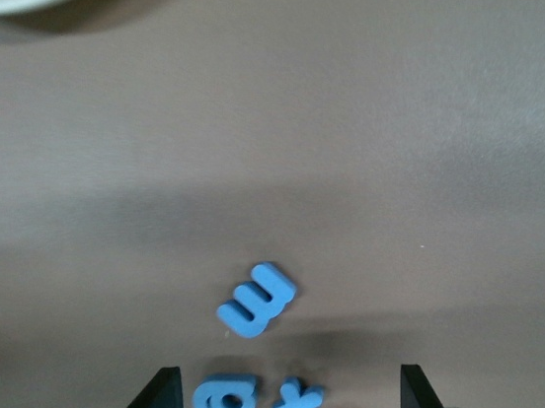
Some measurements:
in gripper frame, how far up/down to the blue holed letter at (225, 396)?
down: 1.2 in
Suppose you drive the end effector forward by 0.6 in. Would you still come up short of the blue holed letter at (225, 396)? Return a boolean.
true
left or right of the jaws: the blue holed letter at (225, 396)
left
